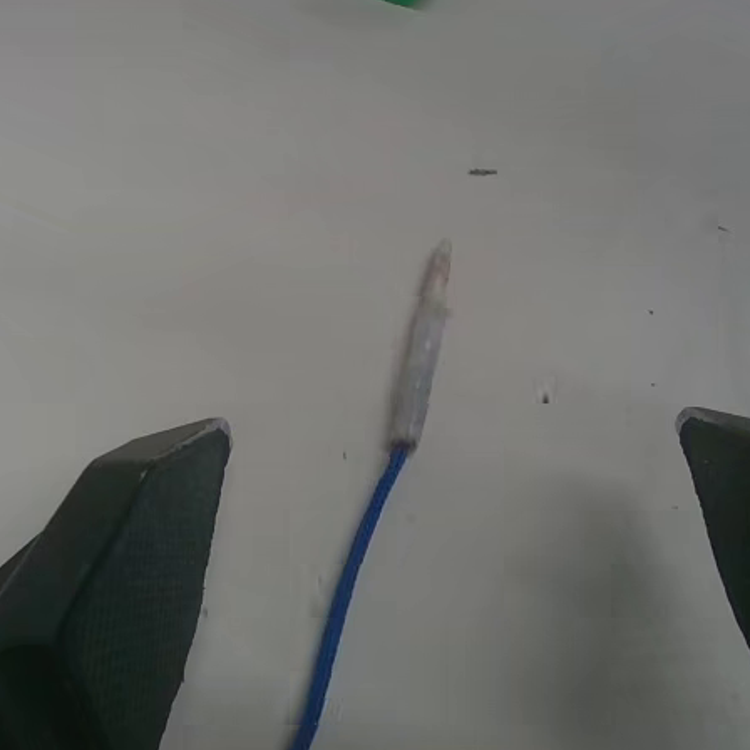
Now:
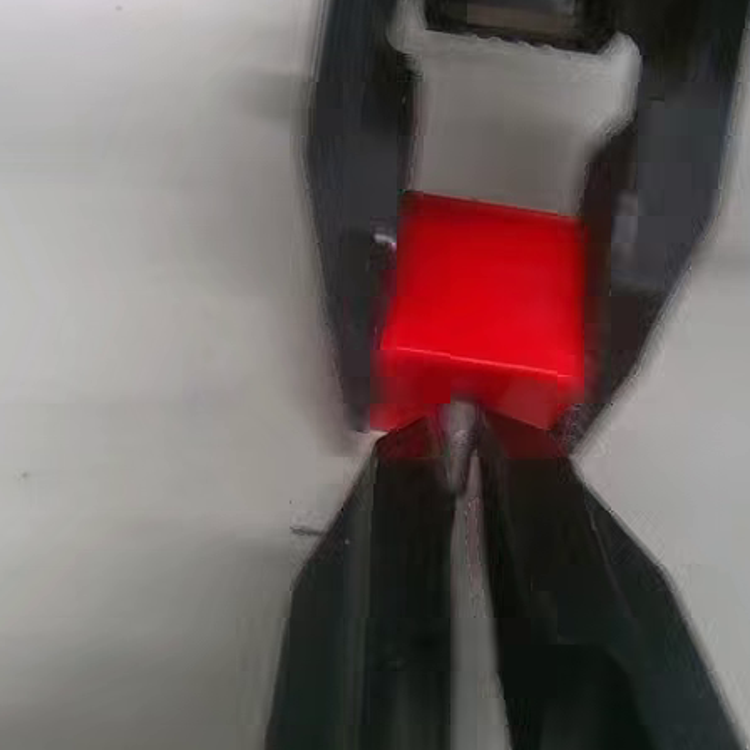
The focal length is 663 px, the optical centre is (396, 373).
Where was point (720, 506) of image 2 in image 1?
out of view
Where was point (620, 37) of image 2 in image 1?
out of view
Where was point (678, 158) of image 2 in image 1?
out of view
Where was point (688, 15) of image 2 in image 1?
out of view
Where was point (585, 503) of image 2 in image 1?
on the gripper
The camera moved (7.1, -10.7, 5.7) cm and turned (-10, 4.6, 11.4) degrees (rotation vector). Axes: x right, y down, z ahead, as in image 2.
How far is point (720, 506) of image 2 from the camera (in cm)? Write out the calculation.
Same point in image 1: out of view, so can't triangulate
Estimated depth ≈ 11.0 cm
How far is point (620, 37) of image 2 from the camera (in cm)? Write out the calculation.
Same point in image 1: out of view, so can't triangulate
Estimated depth ≈ 10.7 cm
